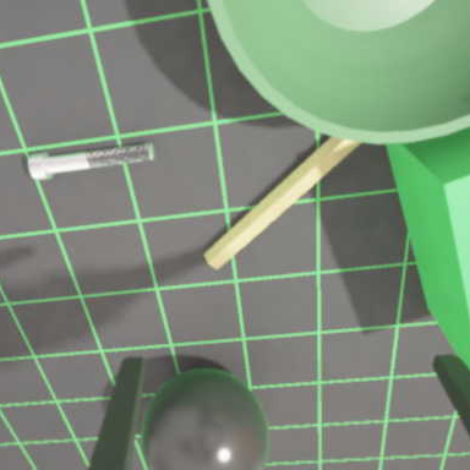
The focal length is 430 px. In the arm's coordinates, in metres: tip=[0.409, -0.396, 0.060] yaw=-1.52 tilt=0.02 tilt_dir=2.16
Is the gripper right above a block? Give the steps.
Block: at (462, 238)
Going straight down, the gripper lands at: (258, 207)
Gap right in the image ≈ 0.049 m
Gap up in the image ≈ 0.013 m (as if seen from straight overhead; perspective puts the point's pixel below the landing spot)
Image right, in the arm's axes = (cos(yaw), sin(yaw)) = (cos(-1.52), sin(-1.52)) = (0.051, -0.999)
Image up, in the arm's axes = (-sin(yaw), cos(yaw)) = (0.999, 0.051)
Move = gap right * image right + gap up * image up = 0.049 * (0.051, -0.999) + 0.013 * (0.999, 0.051) = (0.015, -0.048) m
Target = tip + move = (0.409, -0.396) + (0.015, -0.048) = (0.424, -0.444) m
Distance to move = sqrt(0.015^2 + (-0.048)^2) = 0.050 m
Lined up (within 0.02 m)? 0.050 >= 0.02, so no
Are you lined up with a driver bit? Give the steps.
Driver bit: at (280, 200)
Going straight down, the gripper lands at: (258, 207)
Gap right in the image ≈ 0.007 m
Gap up in the image ≈ 0.005 m
Image right, in the arm's axes = (cos(yaw), sin(yaw)) = (cos(-1.52), sin(-1.52)) = (0.051, -0.999)
Image up, in the arm's axes = (-sin(yaw), cos(yaw)) = (0.999, 0.051)
Move = gap right * image right + gap up * image up = 0.007 * (0.051, -0.999) + 0.005 * (0.999, 0.051) = (0.005, -0.007) m
Target = tip + move = (0.409, -0.396) + (0.005, -0.007) = (0.414, -0.403) m
Distance to move = sqrt(0.005^2 + (-0.007)^2) = 0.009 m
Lined up (within 0.02 m)? 0.009 < 0.02, so yes
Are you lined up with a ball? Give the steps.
Ball: at (205, 425)
Going straight down, the gripper lands at: (258, 207)
Gap right in the image ≈ -0.020 m
Gap up in the image ≈ -0.077 m
Image right, in the arm's axes = (cos(yaw), sin(yaw)) = (cos(-1.52), sin(-1.52)) = (0.051, -0.999)
Image up, in the arm's axes = (-sin(yaw), cos(yaw)) = (0.999, 0.051)
Move = gap right * image right + gap up * image up = -0.020 * (0.051, -0.999) + (-0.077) * (0.999, 0.051) = (-0.078, 0.016) m
Target = tip + move = (0.409, -0.396) + (-0.078, 0.016) = (0.331, -0.380) m
Distance to move = sqrt((-0.078)^2 + 0.016^2) = 0.080 m
Lined up (within 0.02 m)? 0.080 >= 0.02, so no
